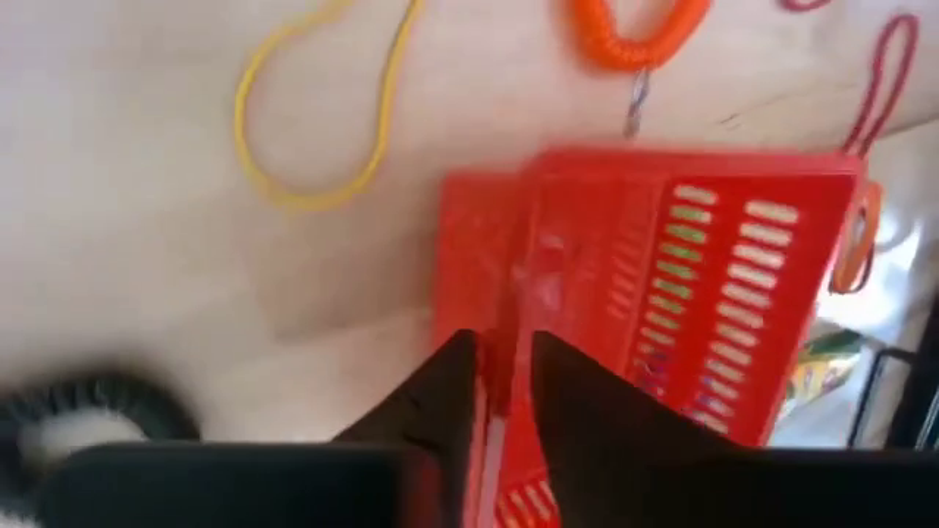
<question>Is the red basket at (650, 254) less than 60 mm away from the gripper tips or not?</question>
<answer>Nope.</answer>
